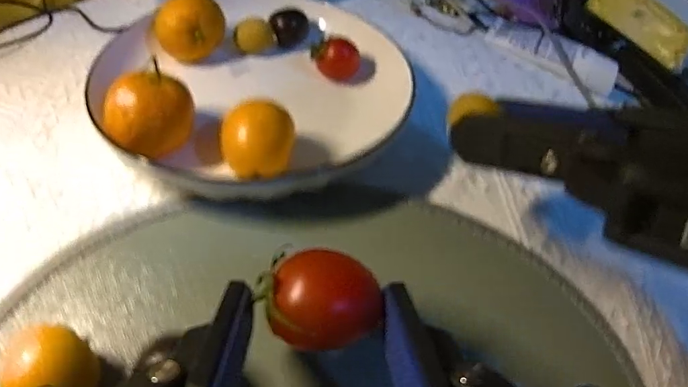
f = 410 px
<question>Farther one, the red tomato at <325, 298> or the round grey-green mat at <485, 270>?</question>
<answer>That would be the round grey-green mat.</answer>
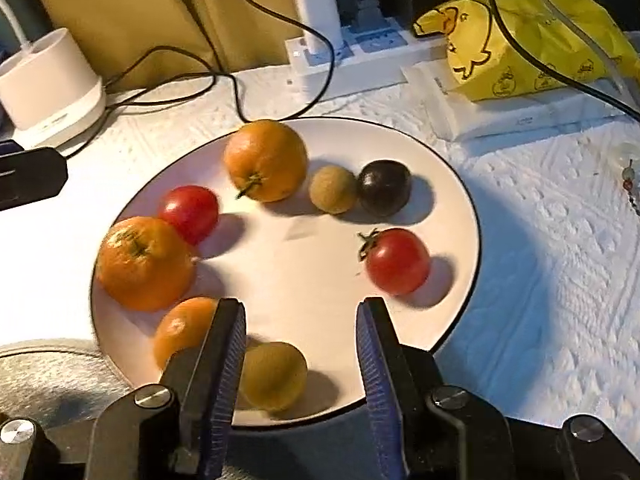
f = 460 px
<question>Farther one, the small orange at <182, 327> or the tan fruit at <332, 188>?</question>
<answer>That would be the tan fruit.</answer>
